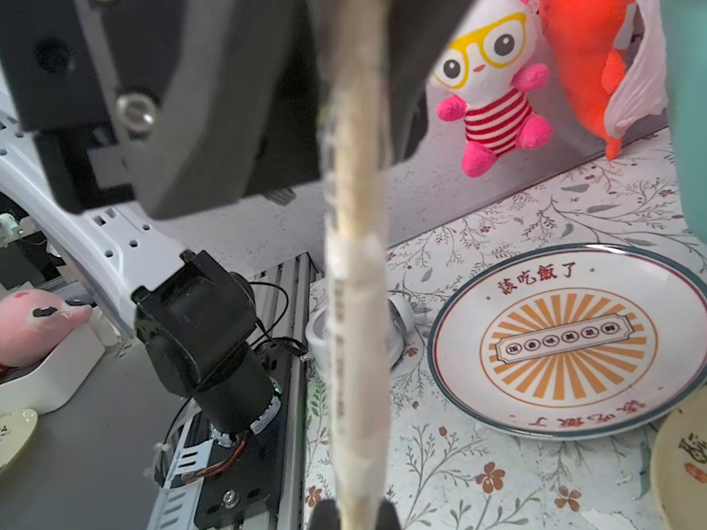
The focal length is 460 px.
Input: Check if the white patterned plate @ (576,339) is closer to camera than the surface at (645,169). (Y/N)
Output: Y
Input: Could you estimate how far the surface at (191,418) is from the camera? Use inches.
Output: about 19.0 in
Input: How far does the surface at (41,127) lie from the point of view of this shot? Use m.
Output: about 0.098 m
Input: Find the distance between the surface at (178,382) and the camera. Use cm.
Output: about 36.7 cm
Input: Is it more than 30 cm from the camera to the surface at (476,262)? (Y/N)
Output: Y
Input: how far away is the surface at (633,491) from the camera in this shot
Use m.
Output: about 0.252 m
